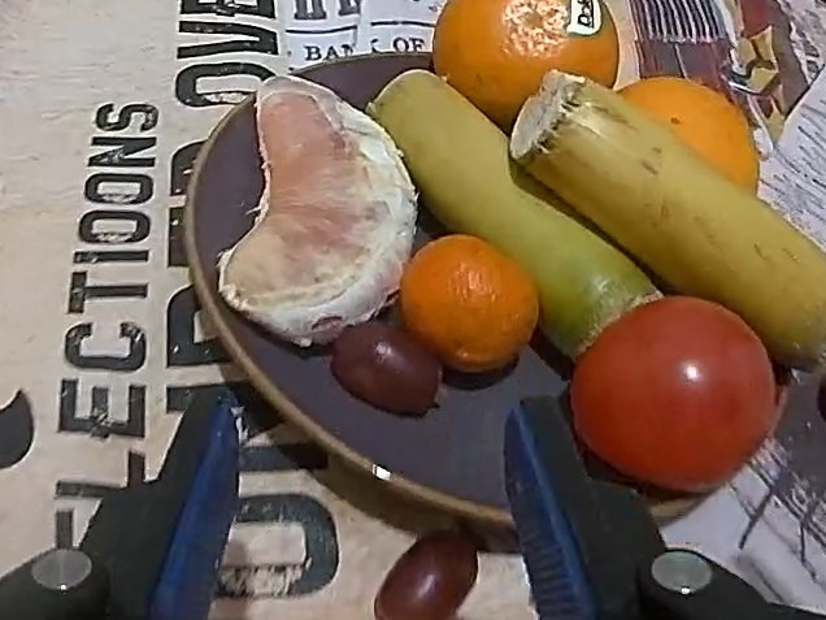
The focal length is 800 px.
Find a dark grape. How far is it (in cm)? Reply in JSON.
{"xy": [387, 368], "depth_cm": 19.8}
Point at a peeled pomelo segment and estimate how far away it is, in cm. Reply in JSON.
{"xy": [321, 209], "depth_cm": 22.5}
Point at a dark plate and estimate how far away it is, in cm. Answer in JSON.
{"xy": [465, 463], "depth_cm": 18.9}
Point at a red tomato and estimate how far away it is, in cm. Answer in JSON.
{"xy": [673, 393], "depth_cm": 16.9}
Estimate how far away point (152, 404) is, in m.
0.206
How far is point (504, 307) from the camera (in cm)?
20.1
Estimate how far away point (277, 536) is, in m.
0.187
